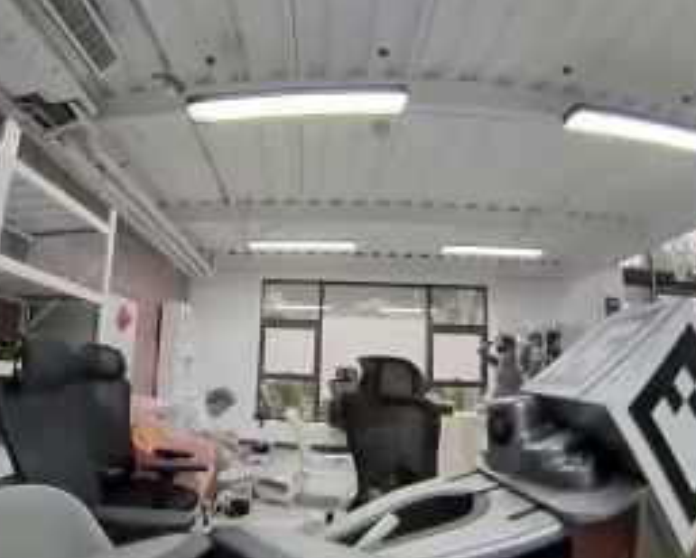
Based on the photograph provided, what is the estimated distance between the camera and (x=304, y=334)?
15.582ft

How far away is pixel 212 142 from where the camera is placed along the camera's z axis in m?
2.879

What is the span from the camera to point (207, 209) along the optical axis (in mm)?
3897

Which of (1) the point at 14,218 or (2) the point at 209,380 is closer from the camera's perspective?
(1) the point at 14,218

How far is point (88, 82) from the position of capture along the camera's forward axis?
203.6 cm

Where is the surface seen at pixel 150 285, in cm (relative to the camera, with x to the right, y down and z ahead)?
(-204.5, 3.5, 396.5)

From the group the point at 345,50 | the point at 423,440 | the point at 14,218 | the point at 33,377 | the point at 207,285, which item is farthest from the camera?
the point at 207,285

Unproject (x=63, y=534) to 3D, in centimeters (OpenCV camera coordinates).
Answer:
(-51.4, 50.1, 55.6)

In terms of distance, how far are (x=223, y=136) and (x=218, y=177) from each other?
0.629m

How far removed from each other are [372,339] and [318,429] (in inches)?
47.56

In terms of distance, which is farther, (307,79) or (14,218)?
(307,79)

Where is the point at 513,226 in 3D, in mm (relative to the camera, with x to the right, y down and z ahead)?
(1604, -517, 4175)

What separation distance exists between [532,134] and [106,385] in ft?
10.272

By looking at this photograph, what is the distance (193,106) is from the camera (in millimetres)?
1909

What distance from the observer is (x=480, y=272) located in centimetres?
521.4

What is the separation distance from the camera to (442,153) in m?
3.204

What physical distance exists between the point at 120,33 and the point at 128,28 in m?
0.059

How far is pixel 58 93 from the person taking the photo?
5.499 ft

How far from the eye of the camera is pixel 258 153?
3.081m

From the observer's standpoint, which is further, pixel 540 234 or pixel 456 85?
pixel 540 234

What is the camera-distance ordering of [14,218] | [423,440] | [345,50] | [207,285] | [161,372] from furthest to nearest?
[207,285] > [161,372] > [345,50] > [14,218] > [423,440]

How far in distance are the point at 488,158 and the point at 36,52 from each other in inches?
119.91

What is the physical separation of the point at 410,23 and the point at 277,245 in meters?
2.776
